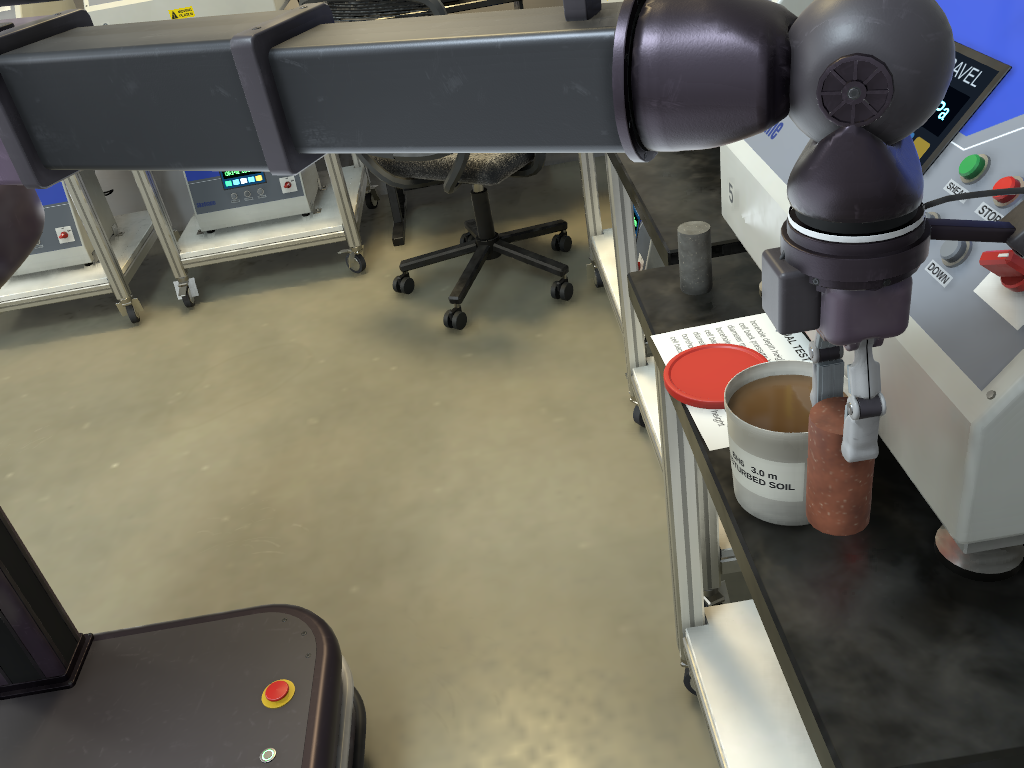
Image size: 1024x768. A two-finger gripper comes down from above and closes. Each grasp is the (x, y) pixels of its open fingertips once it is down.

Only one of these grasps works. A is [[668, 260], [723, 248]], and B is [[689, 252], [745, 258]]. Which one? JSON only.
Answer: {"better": "A", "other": "finger_hits_object"}

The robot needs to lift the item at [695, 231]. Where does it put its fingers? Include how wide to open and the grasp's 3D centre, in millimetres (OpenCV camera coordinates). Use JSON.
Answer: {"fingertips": [[669, 254], [720, 251]], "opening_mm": 57, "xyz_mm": [208, -149, 1020]}

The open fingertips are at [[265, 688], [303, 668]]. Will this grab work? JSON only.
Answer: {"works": false, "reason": "slips"}

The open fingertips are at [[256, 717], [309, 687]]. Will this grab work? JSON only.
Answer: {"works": false, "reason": "slips"}

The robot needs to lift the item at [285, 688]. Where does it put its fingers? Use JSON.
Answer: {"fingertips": [[257, 702], [296, 681]]}

